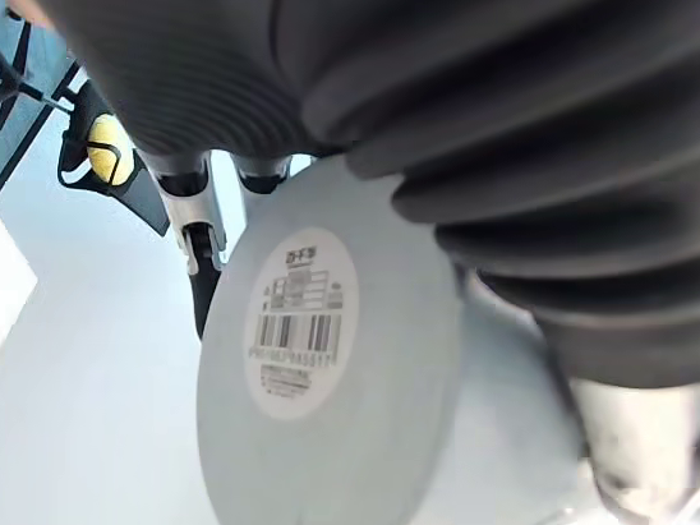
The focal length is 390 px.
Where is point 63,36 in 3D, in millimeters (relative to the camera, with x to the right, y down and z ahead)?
(-51, -41, 70)

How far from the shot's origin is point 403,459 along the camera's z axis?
0.208 feet

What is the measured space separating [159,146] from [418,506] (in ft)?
0.305

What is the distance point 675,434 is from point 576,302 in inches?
1.35

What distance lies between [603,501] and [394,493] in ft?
0.182

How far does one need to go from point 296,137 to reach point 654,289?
69 millimetres

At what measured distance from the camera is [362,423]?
71 millimetres

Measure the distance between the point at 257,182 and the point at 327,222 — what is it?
47mm

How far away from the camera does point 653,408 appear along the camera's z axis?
0.217 ft

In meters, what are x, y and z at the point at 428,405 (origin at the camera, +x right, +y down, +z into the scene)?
(0.013, 0.023, 0.062)

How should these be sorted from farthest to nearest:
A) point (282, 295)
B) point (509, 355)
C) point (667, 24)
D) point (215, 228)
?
point (215, 228)
point (282, 295)
point (509, 355)
point (667, 24)

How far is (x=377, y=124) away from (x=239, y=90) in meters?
0.030

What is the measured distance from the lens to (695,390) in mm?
63

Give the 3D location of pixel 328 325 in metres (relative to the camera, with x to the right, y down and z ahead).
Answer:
(-0.004, 0.013, 0.077)

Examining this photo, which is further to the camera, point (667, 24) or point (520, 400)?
point (520, 400)

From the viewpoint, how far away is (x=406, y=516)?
0.061 m

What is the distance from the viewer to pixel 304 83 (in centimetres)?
6.4

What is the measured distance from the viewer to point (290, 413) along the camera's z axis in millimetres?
85

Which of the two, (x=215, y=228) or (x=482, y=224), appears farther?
(x=215, y=228)

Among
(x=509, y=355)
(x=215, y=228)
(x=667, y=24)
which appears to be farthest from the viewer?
(x=215, y=228)

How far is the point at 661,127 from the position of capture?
4.8cm

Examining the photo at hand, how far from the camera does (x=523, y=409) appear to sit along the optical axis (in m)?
0.069

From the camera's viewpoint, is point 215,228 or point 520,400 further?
point 215,228
